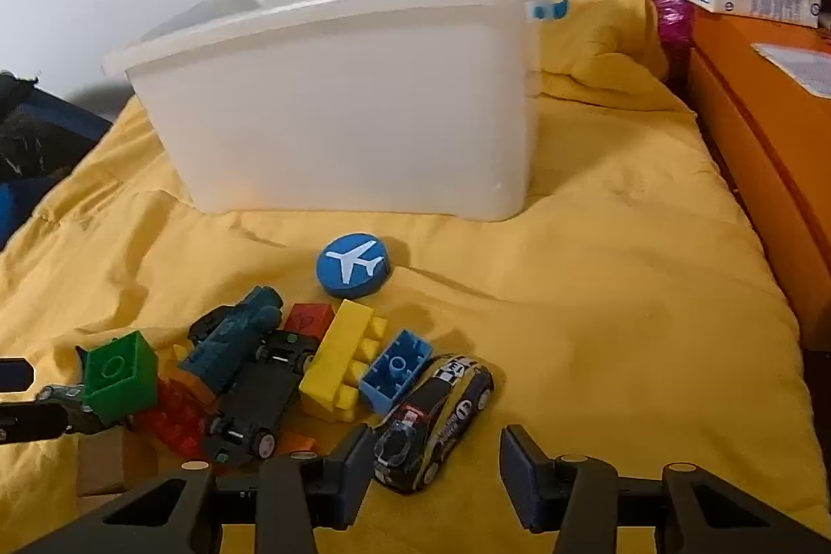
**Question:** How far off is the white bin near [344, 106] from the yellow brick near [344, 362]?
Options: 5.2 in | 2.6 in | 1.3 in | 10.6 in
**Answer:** 5.2 in

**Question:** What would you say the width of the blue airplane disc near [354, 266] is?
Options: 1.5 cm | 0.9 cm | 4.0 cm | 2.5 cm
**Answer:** 4.0 cm

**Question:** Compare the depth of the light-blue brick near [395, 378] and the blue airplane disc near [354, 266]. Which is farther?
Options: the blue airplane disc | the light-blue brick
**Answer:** the blue airplane disc

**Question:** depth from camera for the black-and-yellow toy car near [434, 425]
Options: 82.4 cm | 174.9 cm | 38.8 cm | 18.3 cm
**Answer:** 18.3 cm

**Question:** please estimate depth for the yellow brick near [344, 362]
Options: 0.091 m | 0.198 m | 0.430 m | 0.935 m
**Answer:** 0.198 m

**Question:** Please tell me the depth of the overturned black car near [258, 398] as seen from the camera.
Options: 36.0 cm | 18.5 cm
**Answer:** 18.5 cm

